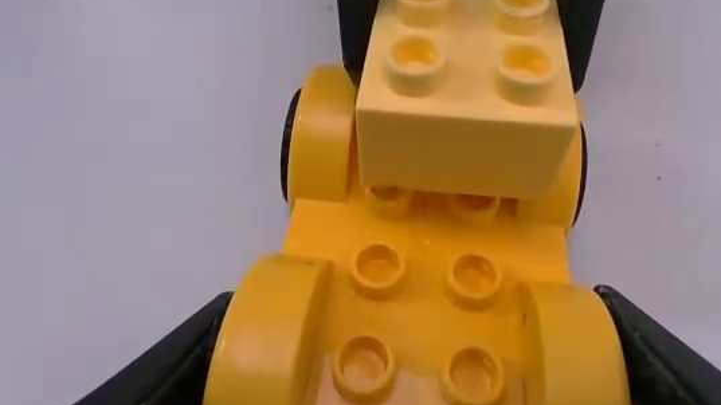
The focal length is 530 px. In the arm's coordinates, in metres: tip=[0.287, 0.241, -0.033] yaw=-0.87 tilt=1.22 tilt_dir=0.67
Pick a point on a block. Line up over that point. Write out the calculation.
Block: at (466, 110)
Where the gripper would land: (413, 319)
Gap right in the picture ≈ 0.004 m
Gap up in the picture ≈ 0.015 m
Picture right, in the arm's axes = (cos(yaw), sin(yaw)) = (cos(-0.87), sin(-0.87)) = (0.645, -0.764)
Picture up, in the arm's axes = (-sin(yaw), cos(yaw)) = (0.764, 0.645)
Move = gap right * picture right + gap up * picture up = 0.004 * (0.645, -0.764) + 0.015 * (0.764, 0.645) = (0.014, 0.007) m
Target = tip + move = (0.287, 0.241) + (0.014, 0.007) = (0.301, 0.248) m
Length of the move = sqrt(0.014^2 + 0.007^2) = 0.016 m
Already lined up (within 0.02 m)? 0.016 < 0.02, so yes
